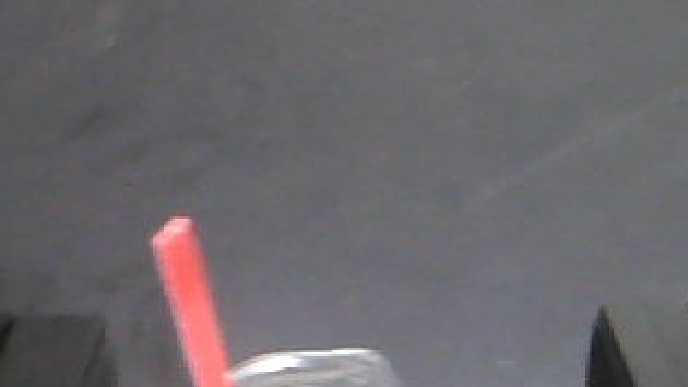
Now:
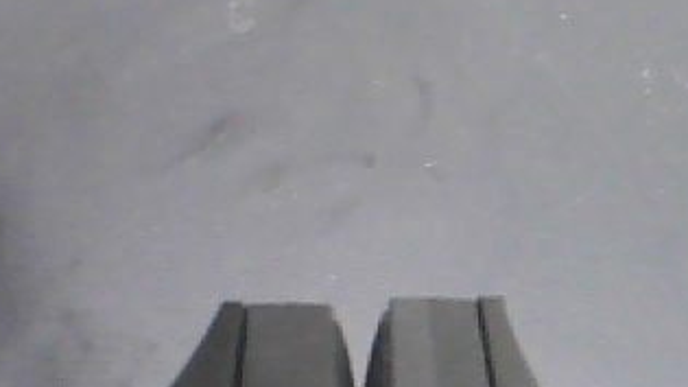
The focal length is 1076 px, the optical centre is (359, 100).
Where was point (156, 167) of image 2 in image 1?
[45, 149]
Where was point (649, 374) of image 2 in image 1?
[438, 283]
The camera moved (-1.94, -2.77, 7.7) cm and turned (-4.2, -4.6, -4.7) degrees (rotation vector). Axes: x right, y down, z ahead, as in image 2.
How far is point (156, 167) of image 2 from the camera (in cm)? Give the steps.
Match in image 1: (45, 149)
Lens distortion: small
Without the rotation = (45, 149) rotated by (4.2, 4.6, 4.7) degrees = (137, 48)
Parallax in y = 48 - 167 = -119 px
Pixels from centre = 48 - 100 = -52 px
Depth = (focal length · move down - pixels from centre · move ahead) / parallax = (1076 · (-2.77) - (-52) · 7.7) / (-119) = (-2980.52 - (-400.4)) / (-119) = -2580.12 / (-119) = 21.7 cm
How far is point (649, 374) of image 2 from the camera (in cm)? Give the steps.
Match in image 1: (438, 283)
Lens distortion: small
Without the rotation = (438, 283) rotated by (4.2, 4.6, 4.7) degrees = (512, 213)
Parallax in y = 213 - 374 = -161 px
Pixels from centre = 213 - 100 = 113 px
Depth = (focal length · move down - pixels from centre · move ahead) / parallax = (1076 · (-2.77) - 113 · 7.7) / (-161) = (-2980.52 - 870.1) / (-161) = -3850.62 / (-161) = 23.9 cm
